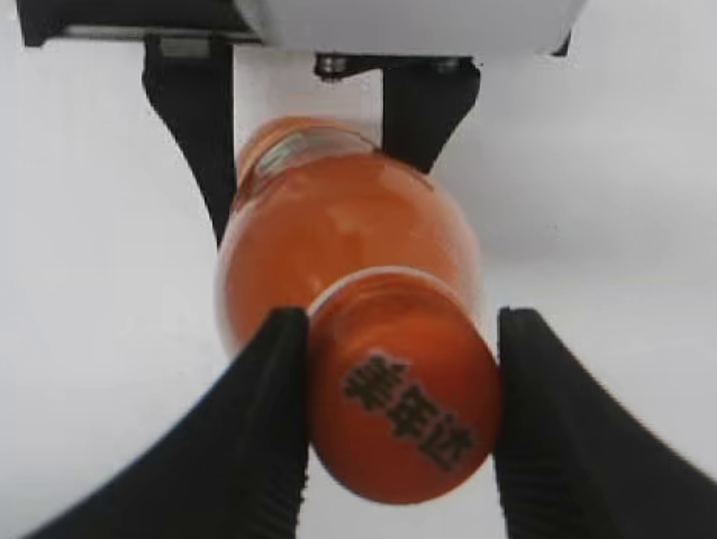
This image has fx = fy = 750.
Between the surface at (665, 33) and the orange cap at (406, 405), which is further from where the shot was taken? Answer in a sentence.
The surface at (665, 33) is deeper.
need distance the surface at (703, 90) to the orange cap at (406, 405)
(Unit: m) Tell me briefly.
0.327 m
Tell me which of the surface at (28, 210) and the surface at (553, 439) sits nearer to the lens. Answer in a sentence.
Pretty sure it's the surface at (553, 439).
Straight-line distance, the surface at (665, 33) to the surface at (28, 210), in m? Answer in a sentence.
The distance is about 0.301 m.
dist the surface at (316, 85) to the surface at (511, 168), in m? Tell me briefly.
Around 0.101 m.
